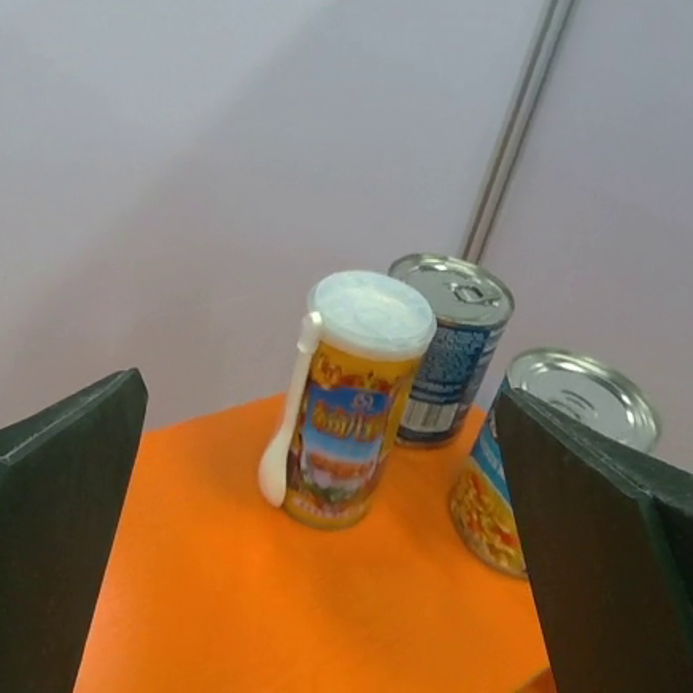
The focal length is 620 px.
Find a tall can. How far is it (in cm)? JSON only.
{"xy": [369, 323], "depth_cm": 30.2}
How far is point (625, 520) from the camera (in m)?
0.08
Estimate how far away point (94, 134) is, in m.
0.55
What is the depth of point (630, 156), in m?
0.75
